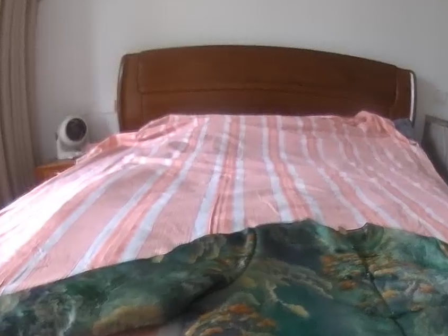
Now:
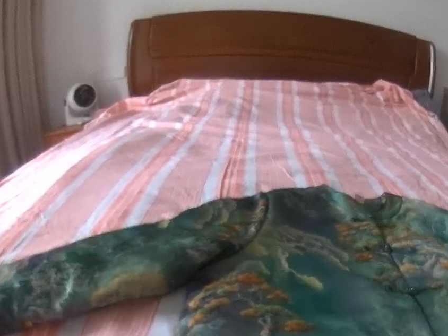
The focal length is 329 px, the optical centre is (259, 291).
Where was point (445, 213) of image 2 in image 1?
[425, 240]
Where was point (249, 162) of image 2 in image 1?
[236, 198]
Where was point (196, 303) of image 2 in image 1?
[192, 332]
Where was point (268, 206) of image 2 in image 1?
[256, 241]
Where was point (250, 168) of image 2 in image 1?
[238, 203]
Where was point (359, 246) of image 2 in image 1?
[342, 275]
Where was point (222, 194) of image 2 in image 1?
[212, 229]
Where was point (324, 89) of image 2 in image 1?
[307, 123]
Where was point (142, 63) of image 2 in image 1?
[131, 98]
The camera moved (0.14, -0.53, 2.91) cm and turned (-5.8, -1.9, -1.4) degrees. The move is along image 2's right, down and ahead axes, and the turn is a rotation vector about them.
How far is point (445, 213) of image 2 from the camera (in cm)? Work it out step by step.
In image 1: (425, 240)
Lens distortion: too large to triangulate
Depth by eye ≈ 54.3 cm
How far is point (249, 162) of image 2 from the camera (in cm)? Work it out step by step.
In image 1: (236, 198)
Lens distortion: too large to triangulate
Depth by eye ≈ 77.1 cm
